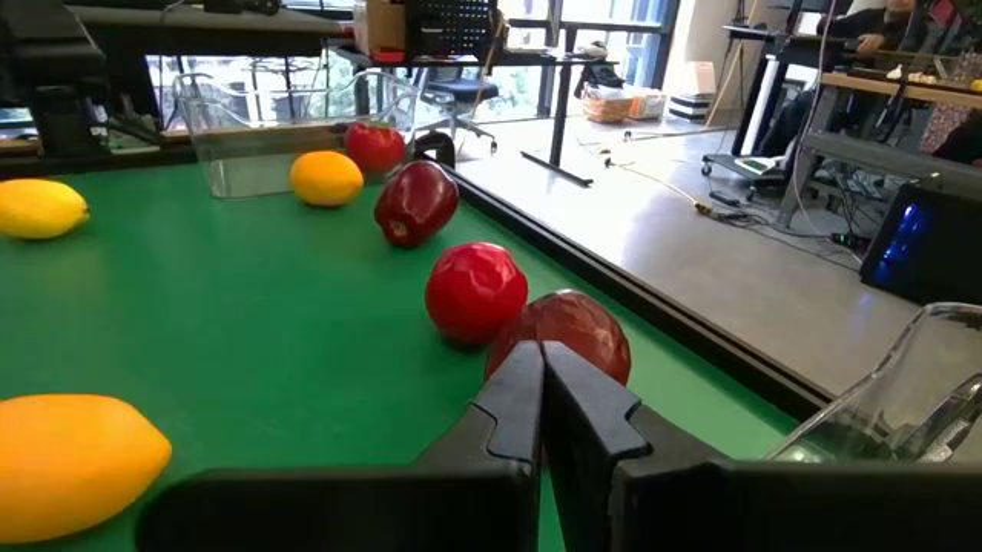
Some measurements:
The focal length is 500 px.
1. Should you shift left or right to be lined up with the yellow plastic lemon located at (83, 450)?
Looks like left.
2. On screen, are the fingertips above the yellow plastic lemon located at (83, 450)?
Yes.
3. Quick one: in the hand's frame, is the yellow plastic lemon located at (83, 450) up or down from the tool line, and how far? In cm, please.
Move 8.0 centimeters down.
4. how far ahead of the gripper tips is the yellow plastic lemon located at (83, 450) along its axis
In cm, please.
Something like 6.4 centimeters.
